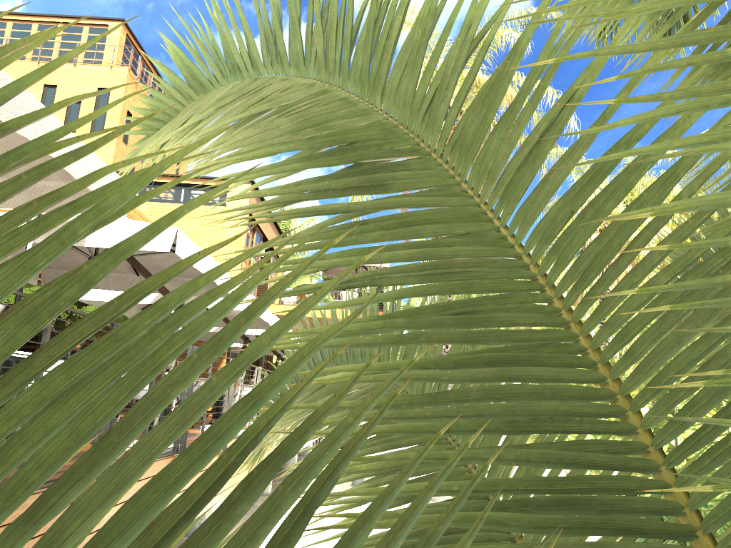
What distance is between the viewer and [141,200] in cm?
56

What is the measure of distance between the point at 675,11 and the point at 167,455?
532 centimetres

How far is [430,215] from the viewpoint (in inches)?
31.9

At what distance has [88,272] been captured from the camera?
436mm

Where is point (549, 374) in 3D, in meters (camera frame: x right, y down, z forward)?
(0.18, 0.11, 0.62)

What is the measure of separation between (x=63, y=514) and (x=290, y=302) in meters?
21.2

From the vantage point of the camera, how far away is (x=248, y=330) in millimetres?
11772

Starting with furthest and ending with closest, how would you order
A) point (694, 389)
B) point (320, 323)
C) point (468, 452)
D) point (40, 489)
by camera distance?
point (320, 323) → point (40, 489) → point (694, 389) → point (468, 452)

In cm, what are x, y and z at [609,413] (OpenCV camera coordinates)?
(23, 15, 61)

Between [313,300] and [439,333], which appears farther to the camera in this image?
[439,333]

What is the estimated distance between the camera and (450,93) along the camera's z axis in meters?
0.91

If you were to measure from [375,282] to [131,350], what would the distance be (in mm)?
344

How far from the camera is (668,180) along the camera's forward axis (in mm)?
655

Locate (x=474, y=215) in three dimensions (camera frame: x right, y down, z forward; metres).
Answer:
(0.14, -0.06, 0.79)

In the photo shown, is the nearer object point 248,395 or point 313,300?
point 248,395

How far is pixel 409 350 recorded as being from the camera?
1.46 meters

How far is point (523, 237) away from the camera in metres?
0.76

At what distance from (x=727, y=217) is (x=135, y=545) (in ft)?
2.97

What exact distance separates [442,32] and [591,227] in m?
0.43

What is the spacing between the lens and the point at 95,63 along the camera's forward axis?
3121 cm

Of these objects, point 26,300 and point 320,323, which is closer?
point 26,300

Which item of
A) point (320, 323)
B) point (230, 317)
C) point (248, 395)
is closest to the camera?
point (248, 395)

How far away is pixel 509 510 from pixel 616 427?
147 millimetres
